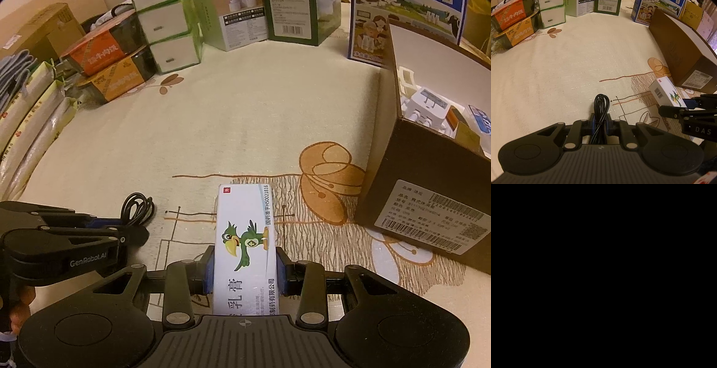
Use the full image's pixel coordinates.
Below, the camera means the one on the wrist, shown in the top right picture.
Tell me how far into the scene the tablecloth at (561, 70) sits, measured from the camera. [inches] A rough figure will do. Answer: ~9 inches
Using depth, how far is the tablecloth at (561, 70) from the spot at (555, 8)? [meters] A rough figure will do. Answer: ~0.28 meters
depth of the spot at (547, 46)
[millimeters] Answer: ~264 millimeters
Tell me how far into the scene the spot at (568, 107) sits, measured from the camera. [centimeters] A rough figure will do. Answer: ~18 centimeters
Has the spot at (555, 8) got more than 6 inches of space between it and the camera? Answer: yep
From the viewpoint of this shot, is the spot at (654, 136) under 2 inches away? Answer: nope
